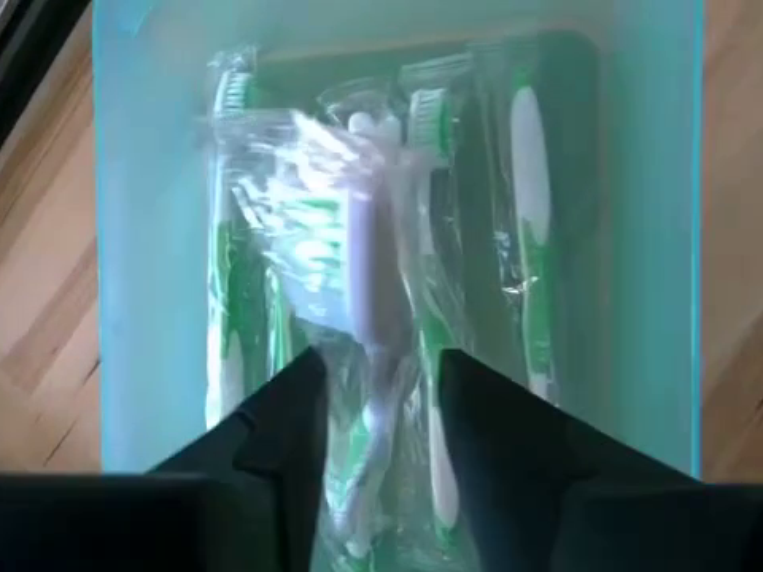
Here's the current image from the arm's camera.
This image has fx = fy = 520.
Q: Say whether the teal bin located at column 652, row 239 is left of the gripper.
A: No.
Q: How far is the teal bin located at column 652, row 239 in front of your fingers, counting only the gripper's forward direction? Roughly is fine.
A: 9 centimetres.
